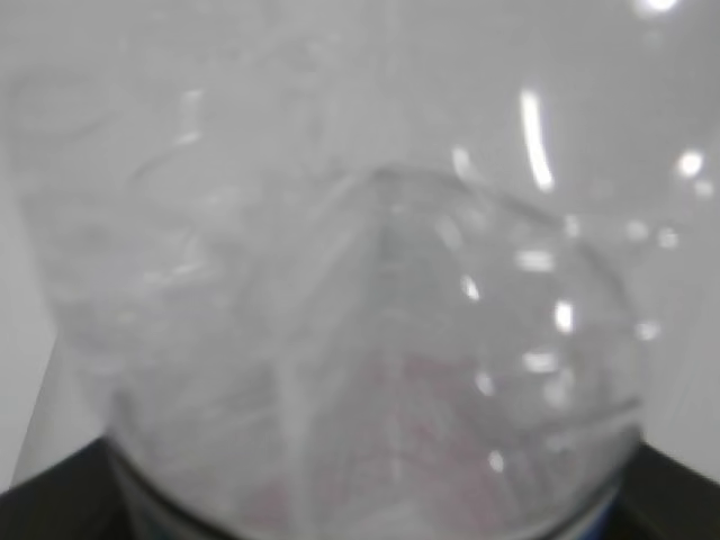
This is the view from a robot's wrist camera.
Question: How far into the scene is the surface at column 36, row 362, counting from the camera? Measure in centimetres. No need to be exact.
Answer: Approximately 39 centimetres.

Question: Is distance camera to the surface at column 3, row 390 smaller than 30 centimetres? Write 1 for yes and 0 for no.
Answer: 0

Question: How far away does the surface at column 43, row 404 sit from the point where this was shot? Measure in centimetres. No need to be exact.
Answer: Approximately 40 centimetres.

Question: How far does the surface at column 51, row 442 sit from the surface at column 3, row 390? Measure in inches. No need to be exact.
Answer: I'd say 2 inches.

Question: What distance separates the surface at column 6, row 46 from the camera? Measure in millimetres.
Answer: 386 millimetres, roughly.

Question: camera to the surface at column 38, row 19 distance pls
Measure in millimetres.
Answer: Somewhere near 393 millimetres.

